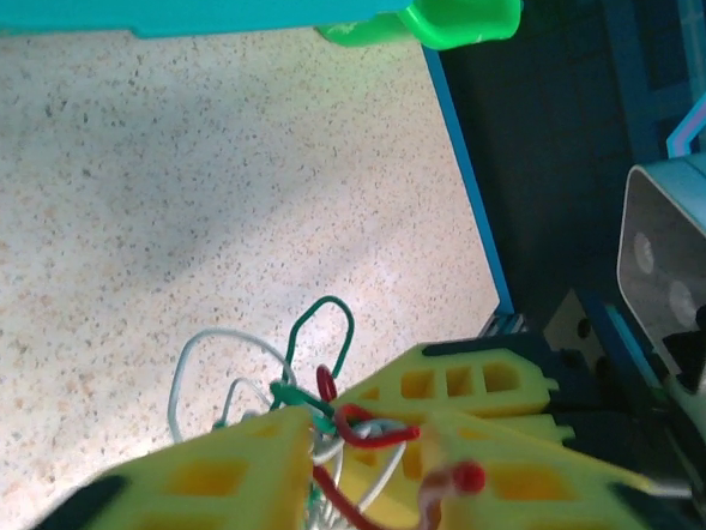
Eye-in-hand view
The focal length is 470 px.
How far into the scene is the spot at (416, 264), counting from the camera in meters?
0.449 m.
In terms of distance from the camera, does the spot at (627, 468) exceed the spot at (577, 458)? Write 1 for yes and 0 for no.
1
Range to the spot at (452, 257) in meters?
0.504 m.
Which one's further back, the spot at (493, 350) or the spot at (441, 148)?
The spot at (441, 148).
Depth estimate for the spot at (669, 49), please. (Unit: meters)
0.427 m.
